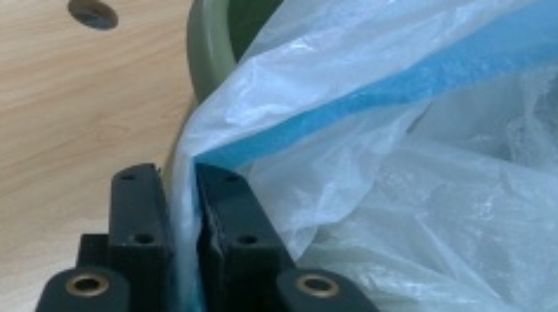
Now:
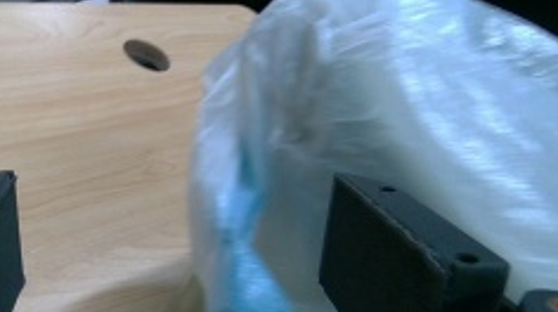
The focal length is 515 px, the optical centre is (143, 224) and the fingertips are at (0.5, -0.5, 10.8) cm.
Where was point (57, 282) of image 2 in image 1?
[12, 263]
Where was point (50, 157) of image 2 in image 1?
out of view
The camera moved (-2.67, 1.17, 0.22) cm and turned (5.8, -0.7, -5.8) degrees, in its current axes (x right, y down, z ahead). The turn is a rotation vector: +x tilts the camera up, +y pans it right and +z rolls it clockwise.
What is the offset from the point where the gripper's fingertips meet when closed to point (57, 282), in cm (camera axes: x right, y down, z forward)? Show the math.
In image 1: (12, 263)
Lens distortion: small
With the camera's turn undone = (12, 263) rotated by (-5.8, 0.7, 5.8) degrees = (11, 302)
Parallax in x = 11 − 57 = -46 px
Pixels from centre = 11 − 143 = -132 px
Depth = (focal length × move right − pixels from centre × move ahead) / parallax = (515 × (-2.67) − (-132) × 0.22) / (-46) = (-1375.05 − (-29.04)) / (-46) = -1346.01 / (-46) = 29.3 cm
Right of the camera = (x − centre x) × depth / focal length = (57 − 143) × 29.3 / 515 = -4.9 cm
Down from the camera = (y − centre y) × depth / focal length = (282 − 224) × 29.3 / 515 = 3.3 cm
Offset = (right, down, depth) − fingertips = (-4.9, 3.3, 29.3) − (0.5, -0.5, 10.8) = (-5.4, 3.8, 18.5) cm
Between the fingers? no
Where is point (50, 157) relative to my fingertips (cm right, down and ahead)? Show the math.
In image 1: out of view, so can't triangulate
Depth ≈ 35.6 cm
Right of the camera = (x − centre x) × depth / focal length = (50 − 143) × 35.6 / 515 = -6.4 cm
Down from the camera = (y − centre y) × depth / focal length = (157 − 224) × 35.6 / 515 = -4.6 cm
Offset = (right, down, depth) − fingertips = (-6.4, -4.6, 35.6) − (0.5, -0.5, 10.8) = (-6.9, -4.1, 24.8) cm
Between the fingers? no
